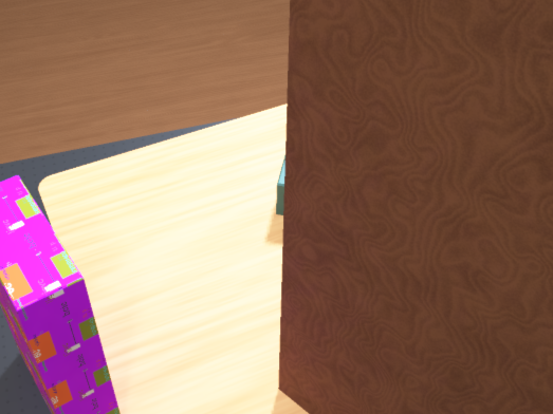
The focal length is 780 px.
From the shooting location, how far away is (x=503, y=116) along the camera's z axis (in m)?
0.272

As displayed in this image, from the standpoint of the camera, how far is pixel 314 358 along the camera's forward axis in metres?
0.474

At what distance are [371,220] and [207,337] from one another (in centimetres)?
24.4

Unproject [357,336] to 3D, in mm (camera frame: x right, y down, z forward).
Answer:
(44, 70, 424)

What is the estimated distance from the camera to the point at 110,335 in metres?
0.563

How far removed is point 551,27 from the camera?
0.790 ft

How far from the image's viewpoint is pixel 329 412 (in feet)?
1.645

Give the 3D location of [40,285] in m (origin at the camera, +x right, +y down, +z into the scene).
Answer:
(-0.121, 0.041, 0.394)

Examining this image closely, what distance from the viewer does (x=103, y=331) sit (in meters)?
0.566

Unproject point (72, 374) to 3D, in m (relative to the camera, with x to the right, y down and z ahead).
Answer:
(-0.118, 0.097, 0.445)

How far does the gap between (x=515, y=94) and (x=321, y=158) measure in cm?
11.1

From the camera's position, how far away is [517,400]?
0.358 meters

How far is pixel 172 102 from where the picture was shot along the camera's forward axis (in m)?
1.900

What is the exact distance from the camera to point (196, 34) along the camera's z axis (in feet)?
6.892
